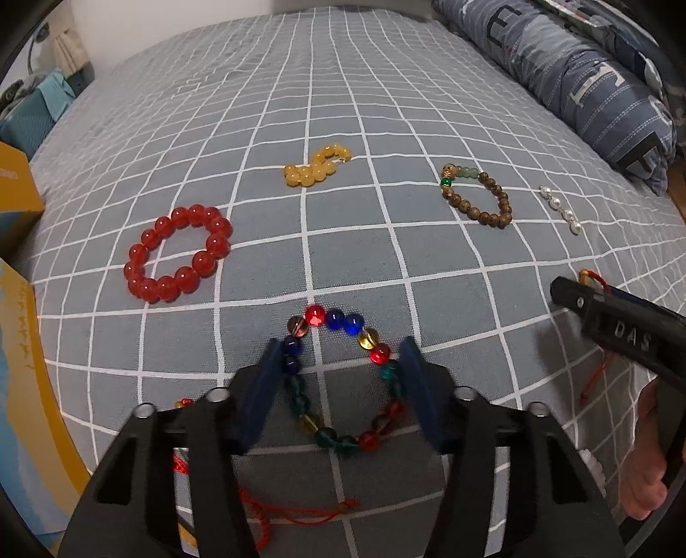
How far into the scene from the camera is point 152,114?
271 mm

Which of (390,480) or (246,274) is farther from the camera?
(246,274)

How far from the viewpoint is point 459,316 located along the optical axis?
0.419 feet

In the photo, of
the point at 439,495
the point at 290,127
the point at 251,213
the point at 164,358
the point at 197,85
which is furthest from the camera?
the point at 197,85

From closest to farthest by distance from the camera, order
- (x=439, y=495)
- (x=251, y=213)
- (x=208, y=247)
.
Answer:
1. (x=439, y=495)
2. (x=208, y=247)
3. (x=251, y=213)

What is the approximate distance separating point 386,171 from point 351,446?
6.87 inches

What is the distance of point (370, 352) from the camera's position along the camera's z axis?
119 mm

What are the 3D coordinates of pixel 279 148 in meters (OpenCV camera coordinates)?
(-0.051, -0.110, 0.194)

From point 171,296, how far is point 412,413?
0.138 metres

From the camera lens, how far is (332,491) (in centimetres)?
8.9

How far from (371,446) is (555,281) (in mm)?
152

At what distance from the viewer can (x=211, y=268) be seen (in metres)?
0.133

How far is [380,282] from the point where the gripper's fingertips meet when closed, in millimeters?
40

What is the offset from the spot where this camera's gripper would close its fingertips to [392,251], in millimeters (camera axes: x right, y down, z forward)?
(29, -51, 14)

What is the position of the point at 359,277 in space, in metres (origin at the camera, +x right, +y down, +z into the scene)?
(0.010, -0.002, 0.136)

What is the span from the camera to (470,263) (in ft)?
0.468

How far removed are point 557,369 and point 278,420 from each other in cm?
16.0

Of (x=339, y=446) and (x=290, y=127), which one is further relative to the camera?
(x=290, y=127)

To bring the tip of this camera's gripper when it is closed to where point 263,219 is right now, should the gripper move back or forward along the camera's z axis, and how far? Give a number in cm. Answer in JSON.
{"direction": "forward", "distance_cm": 2.5}

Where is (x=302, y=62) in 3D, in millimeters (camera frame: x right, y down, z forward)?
(-70, -394, 349)

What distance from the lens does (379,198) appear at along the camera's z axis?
6.47 inches

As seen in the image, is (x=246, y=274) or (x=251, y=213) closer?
(x=246, y=274)

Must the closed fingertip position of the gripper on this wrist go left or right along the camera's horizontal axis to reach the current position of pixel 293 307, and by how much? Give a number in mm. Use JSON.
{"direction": "left", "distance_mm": 23}

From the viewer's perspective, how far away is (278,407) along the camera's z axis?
107mm

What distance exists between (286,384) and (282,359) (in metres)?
0.012

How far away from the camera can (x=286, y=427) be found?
0.336 ft

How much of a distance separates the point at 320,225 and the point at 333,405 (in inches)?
3.88
